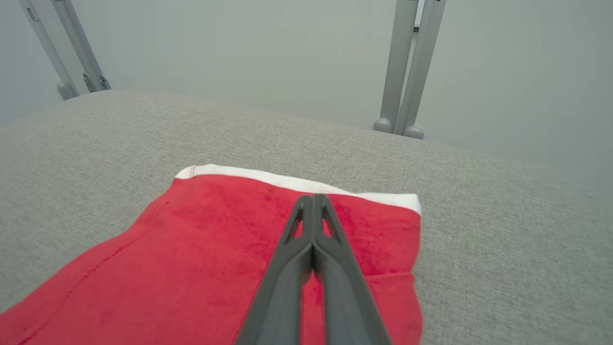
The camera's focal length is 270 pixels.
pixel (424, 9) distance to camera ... 46.9 cm
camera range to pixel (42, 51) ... 80.9 cm
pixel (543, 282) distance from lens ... 15.7 cm
